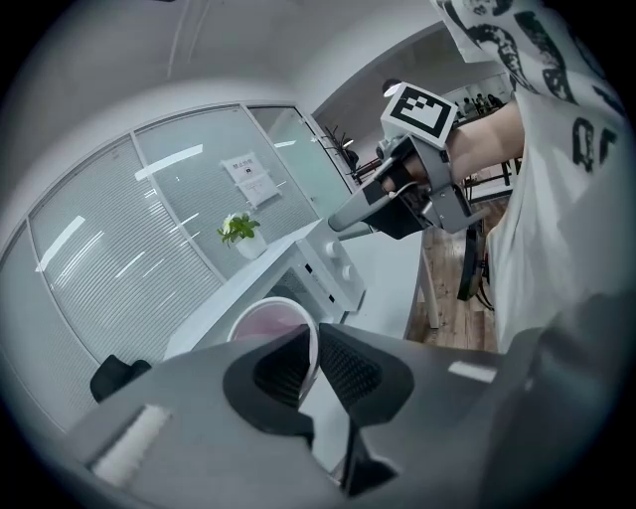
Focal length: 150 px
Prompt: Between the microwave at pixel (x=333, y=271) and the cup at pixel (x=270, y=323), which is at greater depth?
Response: The microwave

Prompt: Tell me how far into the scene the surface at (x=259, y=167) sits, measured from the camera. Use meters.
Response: 1.217 meters

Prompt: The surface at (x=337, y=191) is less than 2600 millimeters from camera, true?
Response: Yes

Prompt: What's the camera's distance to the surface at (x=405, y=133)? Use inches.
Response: 4.4 inches

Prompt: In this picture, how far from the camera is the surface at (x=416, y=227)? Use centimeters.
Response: 18.0 centimeters

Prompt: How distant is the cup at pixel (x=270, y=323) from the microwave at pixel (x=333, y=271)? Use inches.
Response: 9.3 inches

